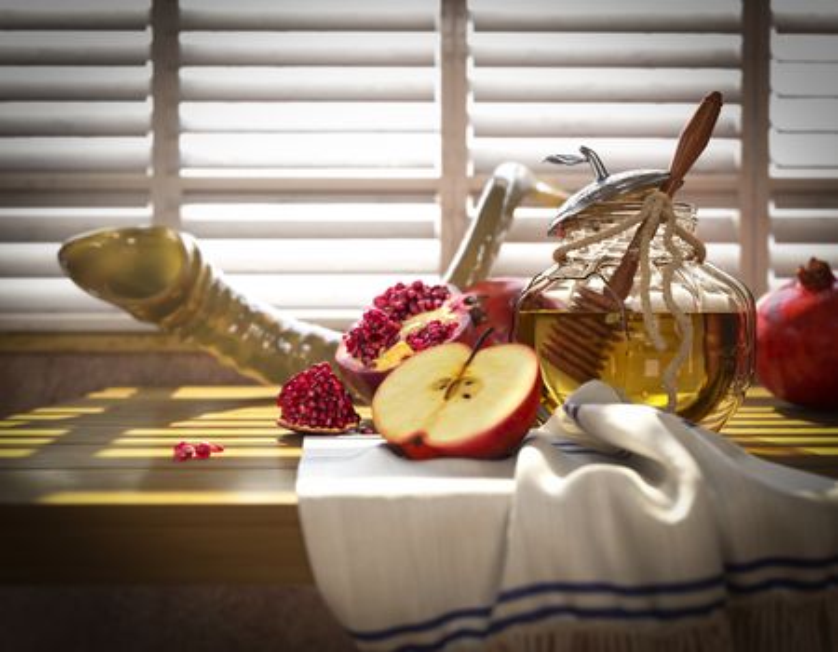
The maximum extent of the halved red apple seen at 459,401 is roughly 0.075 meters.
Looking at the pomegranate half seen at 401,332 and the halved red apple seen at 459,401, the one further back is the pomegranate half.
